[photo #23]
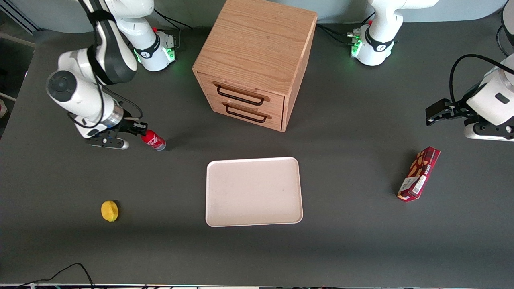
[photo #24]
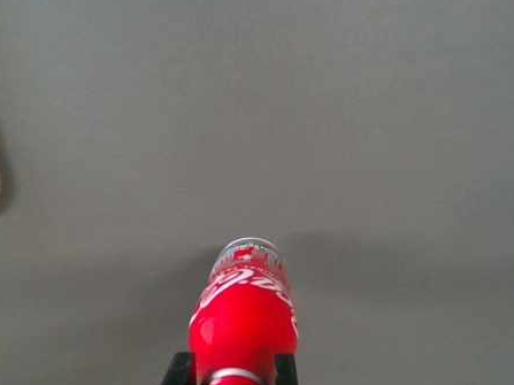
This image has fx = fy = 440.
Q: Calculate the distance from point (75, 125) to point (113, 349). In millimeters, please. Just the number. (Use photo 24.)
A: 198
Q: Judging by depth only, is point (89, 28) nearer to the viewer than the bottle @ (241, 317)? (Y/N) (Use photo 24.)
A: N
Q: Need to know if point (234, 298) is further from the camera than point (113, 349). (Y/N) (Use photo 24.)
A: N
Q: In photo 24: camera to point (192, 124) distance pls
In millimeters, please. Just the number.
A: 360
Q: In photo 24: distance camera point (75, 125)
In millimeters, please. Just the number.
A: 358
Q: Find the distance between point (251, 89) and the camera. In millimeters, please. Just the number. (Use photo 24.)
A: 357
